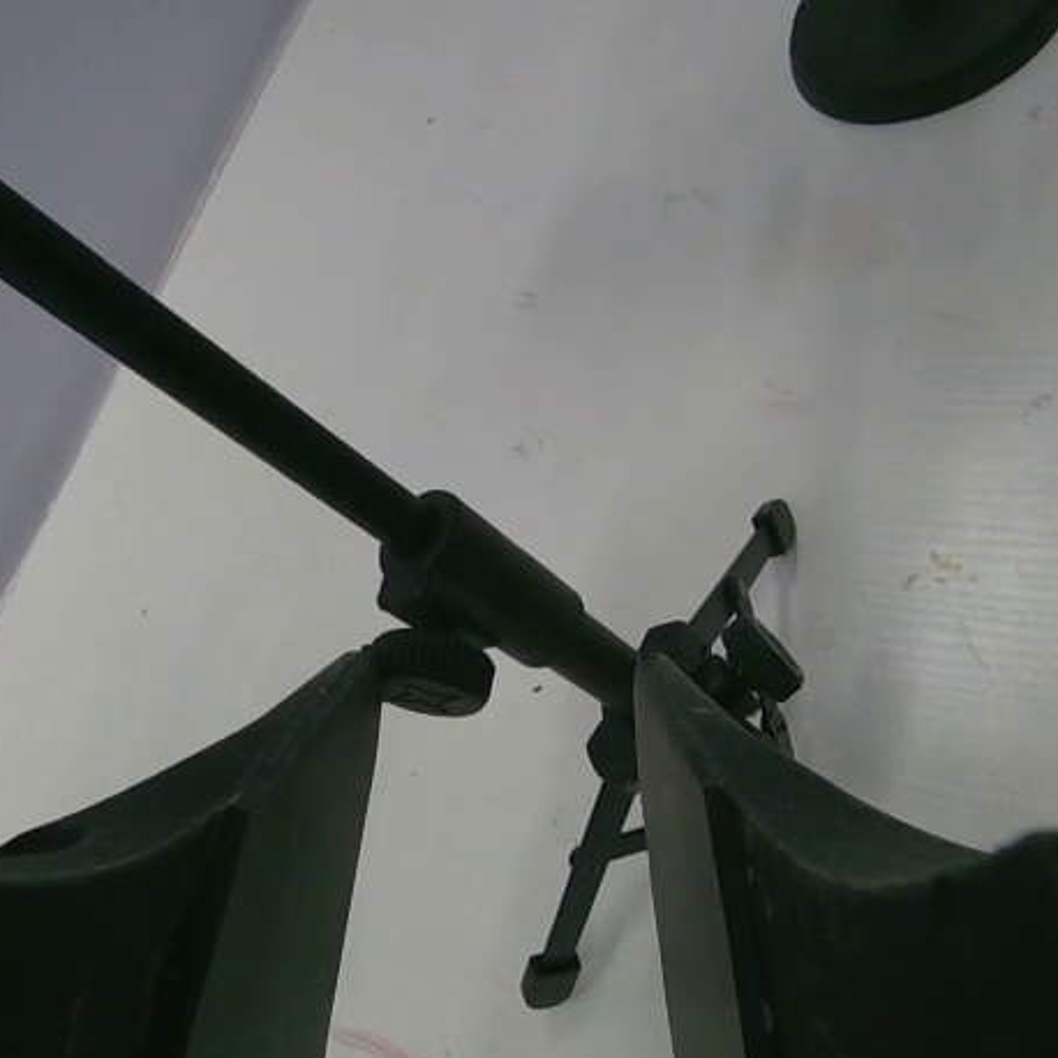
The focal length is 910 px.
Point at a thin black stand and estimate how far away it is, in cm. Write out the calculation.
Location: (869, 58)
Endpoints: (791, 62), (1026, 62)
Apparent span = 1026 - 791 = 235 px
Actual span ≈ 9.4 cm
Distance from the camera = focal length × actual span / apparent span = 910 × 9.4 / 235 = 36.4 cm
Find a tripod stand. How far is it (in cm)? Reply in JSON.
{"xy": [470, 590], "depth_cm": 15.8}
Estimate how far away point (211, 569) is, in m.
0.468
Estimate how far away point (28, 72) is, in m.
0.550
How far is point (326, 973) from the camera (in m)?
0.114
